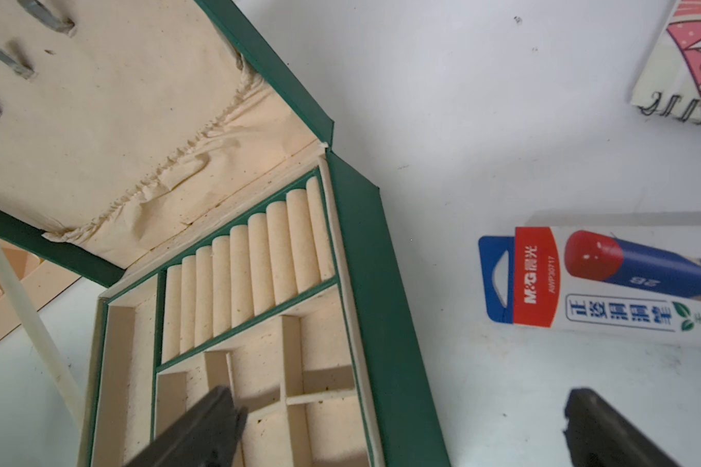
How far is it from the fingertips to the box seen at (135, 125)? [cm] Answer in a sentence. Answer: The distance separating the box seen at (135, 125) from the fingertips is 22.2 cm.
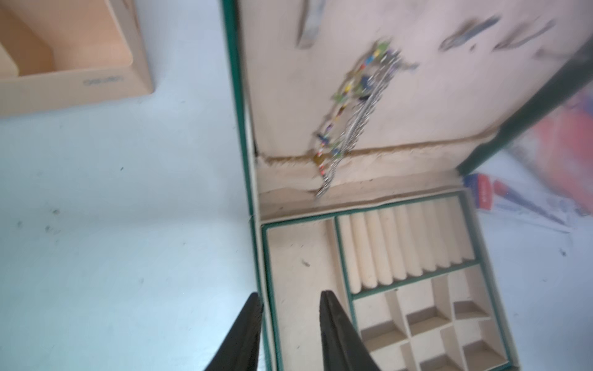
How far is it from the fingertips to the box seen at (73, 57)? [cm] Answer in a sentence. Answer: The distance separating the box seen at (73, 57) from the fingertips is 30.9 cm.
